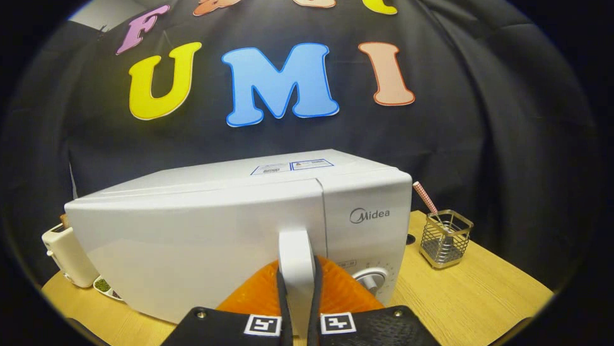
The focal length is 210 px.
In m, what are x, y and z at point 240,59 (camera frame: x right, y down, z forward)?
(-0.206, -0.417, 0.537)

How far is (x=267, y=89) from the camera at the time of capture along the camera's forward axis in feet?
1.835

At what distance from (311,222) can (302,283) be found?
0.159 ft

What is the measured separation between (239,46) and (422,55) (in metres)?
0.642

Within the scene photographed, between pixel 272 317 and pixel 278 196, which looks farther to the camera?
pixel 278 196

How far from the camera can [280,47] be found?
1.788ft

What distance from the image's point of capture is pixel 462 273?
259mm

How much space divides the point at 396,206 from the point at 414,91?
63.5cm

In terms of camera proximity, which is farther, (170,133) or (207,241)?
(170,133)

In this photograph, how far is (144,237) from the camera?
0.409 ft

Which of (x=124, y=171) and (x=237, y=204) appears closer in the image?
(x=237, y=204)

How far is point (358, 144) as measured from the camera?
0.599 metres

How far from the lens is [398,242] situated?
0.152m

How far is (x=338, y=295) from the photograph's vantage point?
0.091 metres

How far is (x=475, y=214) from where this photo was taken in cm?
54.4

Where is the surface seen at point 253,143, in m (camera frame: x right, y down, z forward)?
(-0.155, -0.098, 0.577)

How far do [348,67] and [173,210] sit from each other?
2.139ft
